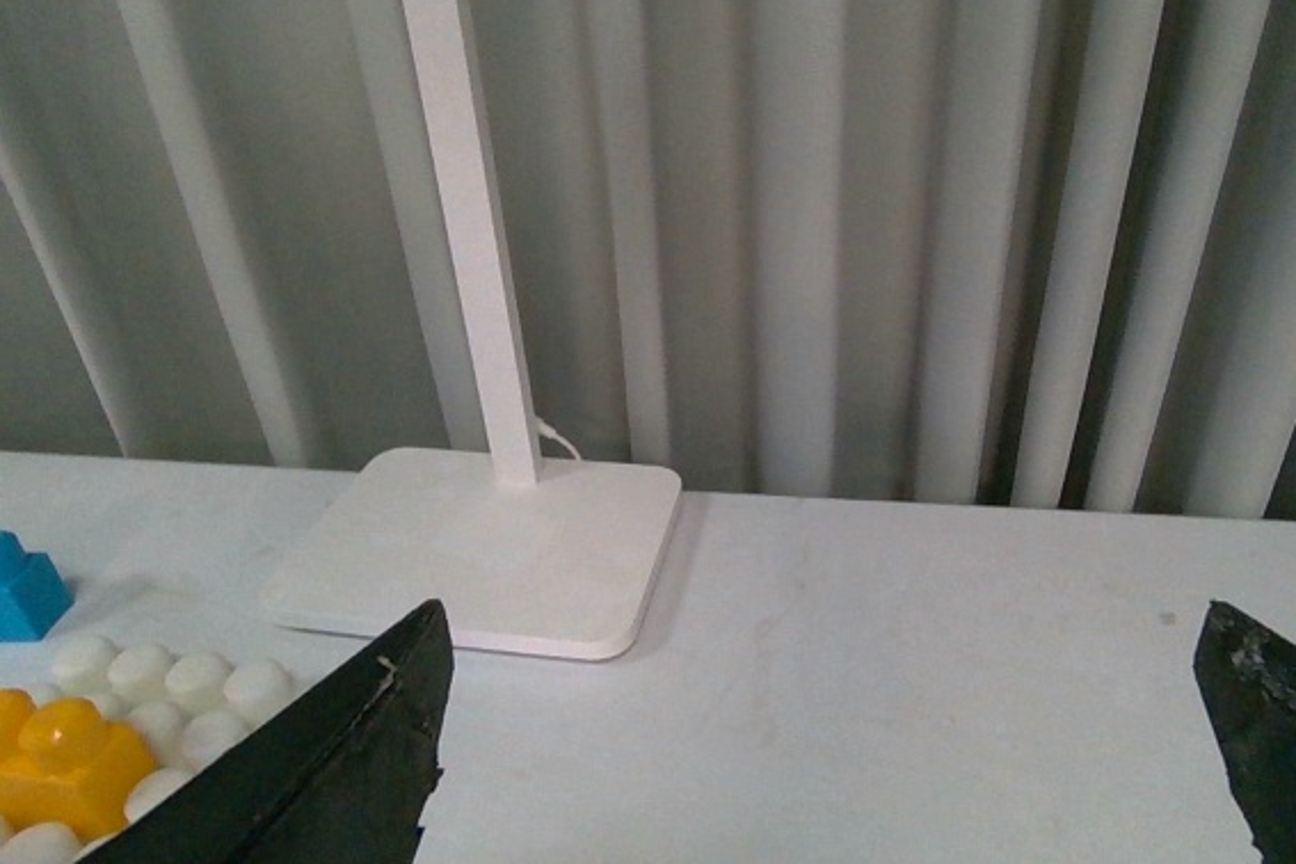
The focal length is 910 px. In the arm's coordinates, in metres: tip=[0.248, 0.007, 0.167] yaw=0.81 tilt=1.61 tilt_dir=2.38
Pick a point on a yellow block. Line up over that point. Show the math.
Yellow block: pixel (74, 764)
Spot straight below the gripper: below the image
Gap right in the image ≈ -0.263 m
Gap up in the image ≈ 0.161 m
Image right, in the arm's axes = (cos(yaw), sin(yaw)) = (cos(0.81), sin(0.81)) = (0.689, 0.724)
Image up, in the arm's axes = (-sin(yaw), cos(yaw)) = (-0.724, 0.689)
Move = gap right · image right + gap up · image up = -0.263 · (0.689, 0.724) + 0.161 · (-0.724, 0.689) = (-0.298, -0.079) m
Target = tip + move = (0.248, 0.007) + (-0.298, -0.079) = (-0.050, -0.072) m
Length of the move = √((-0.298)² + (-0.079)²) = 0.308 m
Already lined up (within 0.02 m)? 0.308 ≥ 0.02, so no
